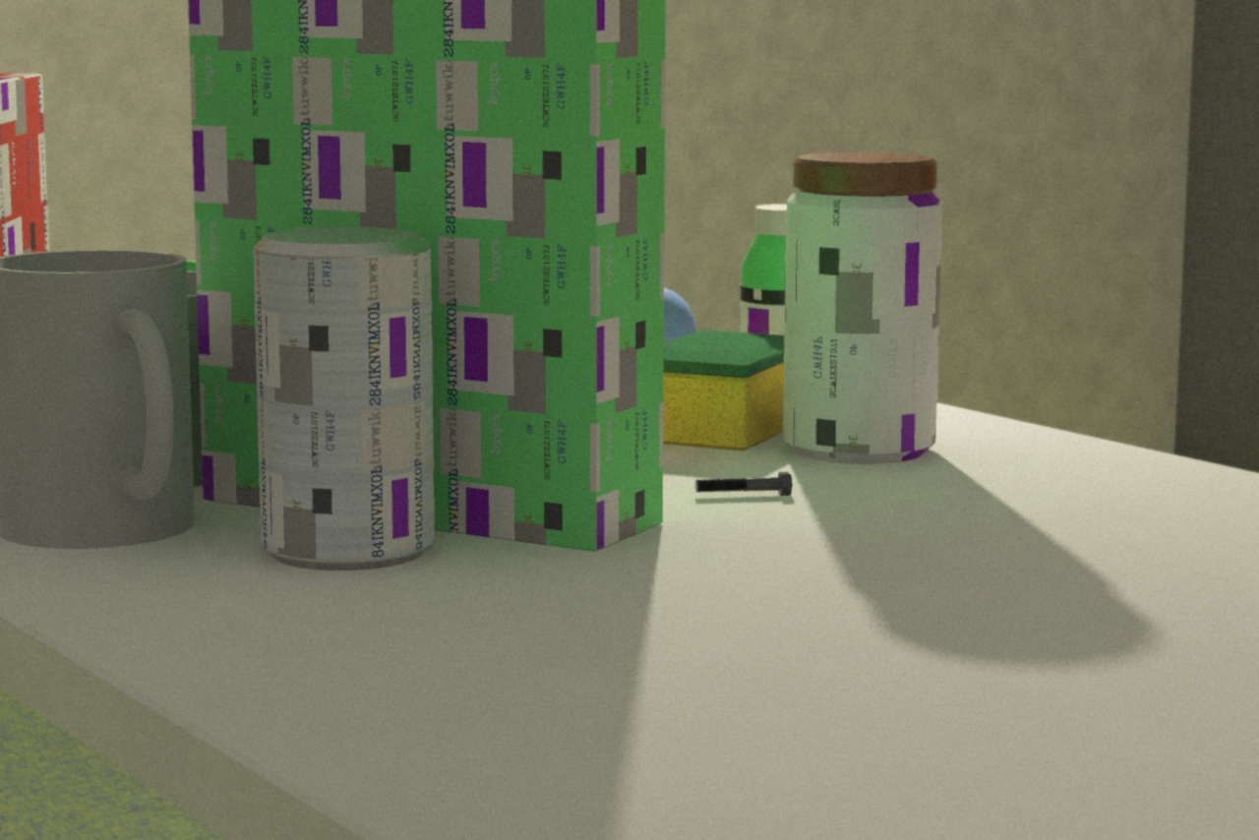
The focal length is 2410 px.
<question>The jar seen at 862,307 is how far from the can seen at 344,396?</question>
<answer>0.287 m.</answer>
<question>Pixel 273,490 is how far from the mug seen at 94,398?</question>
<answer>0.082 m.</answer>
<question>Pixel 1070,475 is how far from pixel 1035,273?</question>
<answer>4.258 m.</answer>
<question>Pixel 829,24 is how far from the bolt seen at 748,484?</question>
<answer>3.935 m.</answer>
